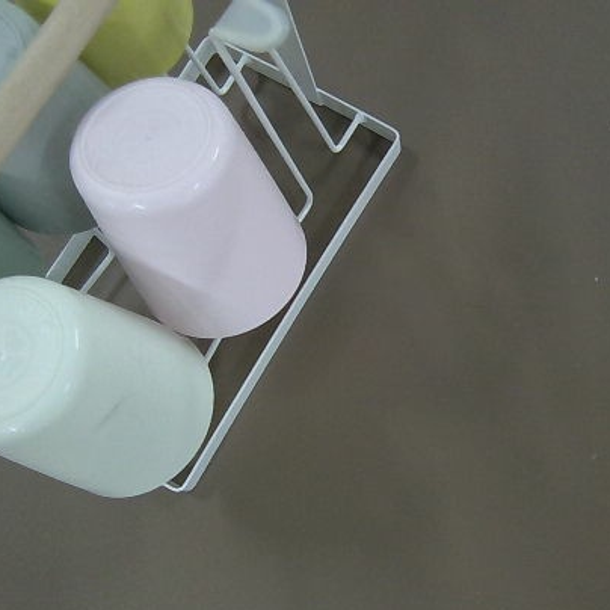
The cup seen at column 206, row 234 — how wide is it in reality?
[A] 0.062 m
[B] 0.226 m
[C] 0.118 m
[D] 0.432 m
A
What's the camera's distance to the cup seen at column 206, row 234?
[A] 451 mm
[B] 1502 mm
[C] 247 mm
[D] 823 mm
C
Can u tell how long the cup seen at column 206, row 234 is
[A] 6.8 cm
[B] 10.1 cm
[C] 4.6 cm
B
